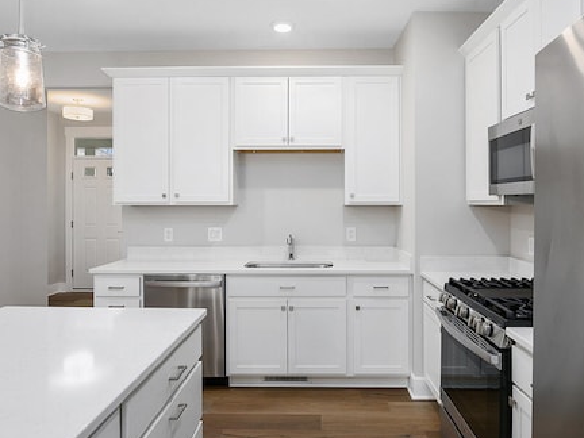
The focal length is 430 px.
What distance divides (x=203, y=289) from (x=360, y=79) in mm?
2051

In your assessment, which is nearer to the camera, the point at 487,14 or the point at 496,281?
the point at 496,281

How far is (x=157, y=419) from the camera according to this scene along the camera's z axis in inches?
54.6

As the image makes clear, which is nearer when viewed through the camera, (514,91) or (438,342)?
(514,91)

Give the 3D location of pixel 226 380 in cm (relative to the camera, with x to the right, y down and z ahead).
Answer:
(-50, 124, 338)

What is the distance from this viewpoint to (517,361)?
5.16 feet

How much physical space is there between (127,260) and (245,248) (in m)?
1.03

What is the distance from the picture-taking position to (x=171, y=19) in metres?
3.18

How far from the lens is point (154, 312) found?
187 cm

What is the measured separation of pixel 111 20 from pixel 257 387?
297 cm

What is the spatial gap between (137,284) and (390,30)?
9.08 feet

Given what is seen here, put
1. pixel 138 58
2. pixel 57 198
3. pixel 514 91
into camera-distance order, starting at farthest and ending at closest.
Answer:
pixel 57 198 > pixel 138 58 > pixel 514 91

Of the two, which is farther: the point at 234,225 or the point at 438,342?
the point at 234,225

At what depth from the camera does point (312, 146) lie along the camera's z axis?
11.3 feet

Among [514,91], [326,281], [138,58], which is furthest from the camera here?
[138,58]

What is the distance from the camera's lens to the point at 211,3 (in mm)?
2917

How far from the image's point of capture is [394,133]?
134 inches

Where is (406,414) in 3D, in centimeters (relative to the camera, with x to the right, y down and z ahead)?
(75, 128, 286)

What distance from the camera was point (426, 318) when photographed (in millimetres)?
2975

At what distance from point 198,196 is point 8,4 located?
6.10 feet

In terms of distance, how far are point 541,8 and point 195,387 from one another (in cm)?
231

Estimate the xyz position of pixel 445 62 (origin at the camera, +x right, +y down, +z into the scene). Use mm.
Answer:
(1103, -1121, 3022)

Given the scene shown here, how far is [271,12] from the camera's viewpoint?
3037 millimetres
